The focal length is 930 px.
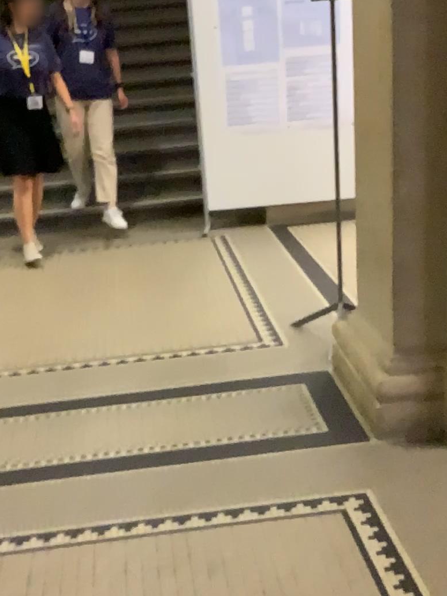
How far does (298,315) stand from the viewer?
15.0 ft

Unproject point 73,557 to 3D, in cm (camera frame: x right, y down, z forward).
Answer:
(-42, 73, 258)

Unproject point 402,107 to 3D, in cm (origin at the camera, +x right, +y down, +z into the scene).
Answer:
(57, -60, 301)

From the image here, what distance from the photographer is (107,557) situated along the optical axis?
2574 millimetres

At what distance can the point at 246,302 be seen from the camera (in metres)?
4.79

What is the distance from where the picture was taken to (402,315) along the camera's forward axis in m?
3.18

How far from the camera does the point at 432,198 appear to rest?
3.05m

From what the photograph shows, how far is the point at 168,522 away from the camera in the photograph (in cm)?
276

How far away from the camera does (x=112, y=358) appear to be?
4152 mm

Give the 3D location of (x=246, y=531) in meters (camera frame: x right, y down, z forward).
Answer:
(0.07, 0.68, 2.67)

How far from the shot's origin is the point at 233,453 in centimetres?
319

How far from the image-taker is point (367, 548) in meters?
2.52
